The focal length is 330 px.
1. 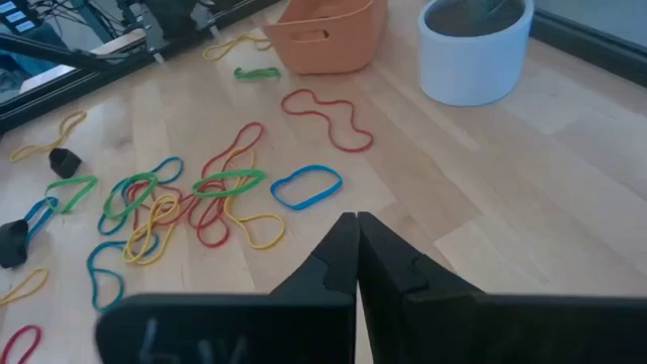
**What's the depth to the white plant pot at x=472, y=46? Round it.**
It's 0.28 meters away.

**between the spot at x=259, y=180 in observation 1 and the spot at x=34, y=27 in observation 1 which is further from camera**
The spot at x=34, y=27 in observation 1 is farther.

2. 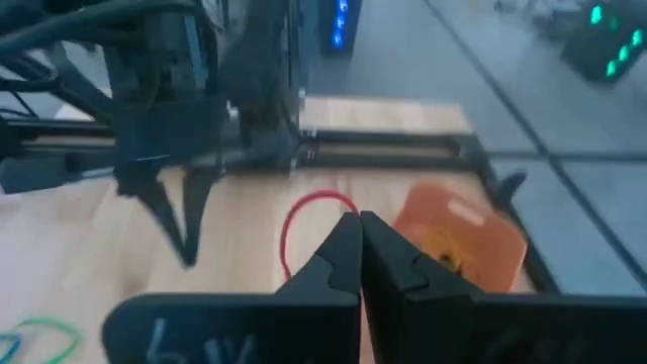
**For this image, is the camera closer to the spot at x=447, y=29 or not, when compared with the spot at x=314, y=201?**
No.

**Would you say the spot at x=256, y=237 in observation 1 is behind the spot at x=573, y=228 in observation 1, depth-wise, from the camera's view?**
Yes.

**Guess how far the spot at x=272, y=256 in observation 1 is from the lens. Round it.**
Roughly 0.28 meters from the viewpoint.

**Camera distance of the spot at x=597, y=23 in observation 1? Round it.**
Close to 0.33 meters.

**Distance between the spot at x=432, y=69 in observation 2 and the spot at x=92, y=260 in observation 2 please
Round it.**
Roughly 2.57 meters in a straight line.

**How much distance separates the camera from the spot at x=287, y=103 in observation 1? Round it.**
It's 0.41 meters away.

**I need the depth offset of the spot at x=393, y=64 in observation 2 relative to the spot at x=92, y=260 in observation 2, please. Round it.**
2.10 meters more distance.

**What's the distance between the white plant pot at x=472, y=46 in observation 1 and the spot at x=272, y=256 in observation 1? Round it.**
Close to 0.25 meters.

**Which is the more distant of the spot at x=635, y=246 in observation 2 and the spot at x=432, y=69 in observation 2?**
I think the spot at x=432, y=69 in observation 2.

